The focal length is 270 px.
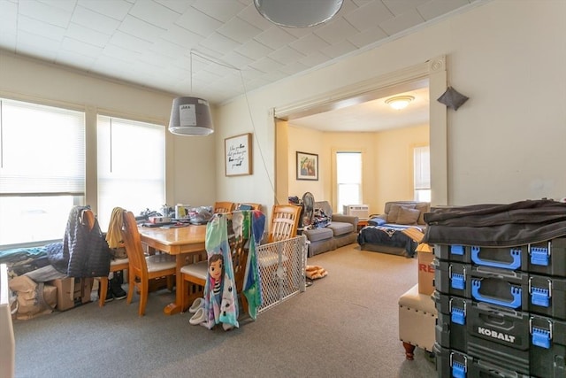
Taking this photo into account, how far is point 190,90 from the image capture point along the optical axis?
12.8 feet

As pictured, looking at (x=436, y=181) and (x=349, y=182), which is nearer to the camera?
(x=436, y=181)

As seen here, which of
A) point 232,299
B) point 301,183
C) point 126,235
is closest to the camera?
point 232,299

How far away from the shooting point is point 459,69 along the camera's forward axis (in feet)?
7.06

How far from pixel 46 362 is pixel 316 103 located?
3267mm

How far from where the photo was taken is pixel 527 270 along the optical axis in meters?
1.10

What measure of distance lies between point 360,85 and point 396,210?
3719 millimetres

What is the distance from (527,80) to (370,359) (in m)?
2.23

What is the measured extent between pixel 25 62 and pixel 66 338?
113 inches

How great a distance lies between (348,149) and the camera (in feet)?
22.2

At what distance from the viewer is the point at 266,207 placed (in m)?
3.81

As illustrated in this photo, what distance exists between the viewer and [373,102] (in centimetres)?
442

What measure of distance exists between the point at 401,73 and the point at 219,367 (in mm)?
2779

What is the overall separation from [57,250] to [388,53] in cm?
384

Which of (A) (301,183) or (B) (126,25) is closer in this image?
(B) (126,25)

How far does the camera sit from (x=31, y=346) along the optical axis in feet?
6.48

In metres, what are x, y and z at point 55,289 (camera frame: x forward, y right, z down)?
(2.57, -2.21, 0.98)

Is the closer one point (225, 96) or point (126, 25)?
point (126, 25)

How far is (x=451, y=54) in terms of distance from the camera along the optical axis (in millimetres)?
2184

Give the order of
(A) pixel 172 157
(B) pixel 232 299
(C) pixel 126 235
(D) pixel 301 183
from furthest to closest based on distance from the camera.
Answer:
(D) pixel 301 183 → (A) pixel 172 157 → (C) pixel 126 235 → (B) pixel 232 299

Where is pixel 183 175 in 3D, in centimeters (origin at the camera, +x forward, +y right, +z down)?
(421, -158, -21)

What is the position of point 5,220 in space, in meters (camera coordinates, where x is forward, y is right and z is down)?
(2.81, -2.94, 0.34)

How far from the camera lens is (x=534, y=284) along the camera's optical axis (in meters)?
1.08
